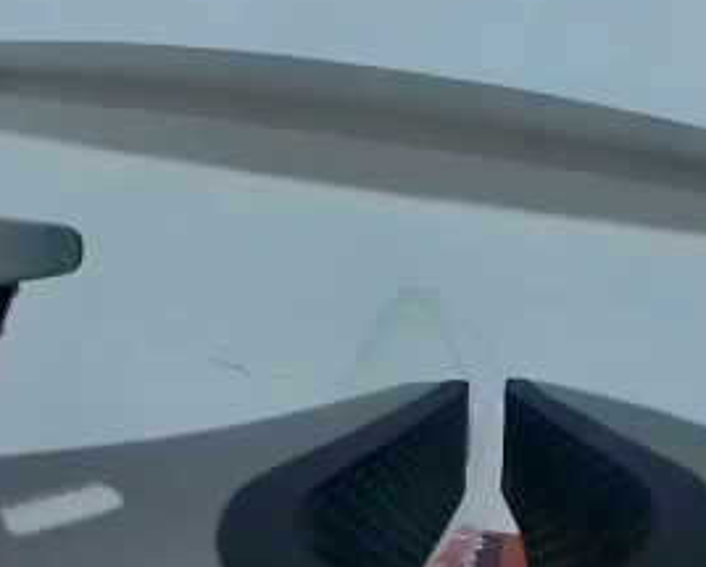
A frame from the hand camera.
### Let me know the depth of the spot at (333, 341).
Around 68.2 centimetres

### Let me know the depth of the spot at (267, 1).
Around 58.5 centimetres

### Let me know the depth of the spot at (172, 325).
Around 72.4 centimetres

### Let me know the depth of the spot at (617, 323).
Around 60.3 centimetres

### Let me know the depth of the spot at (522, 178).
Around 64.7 centimetres

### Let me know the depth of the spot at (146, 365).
Around 72.6 centimetres

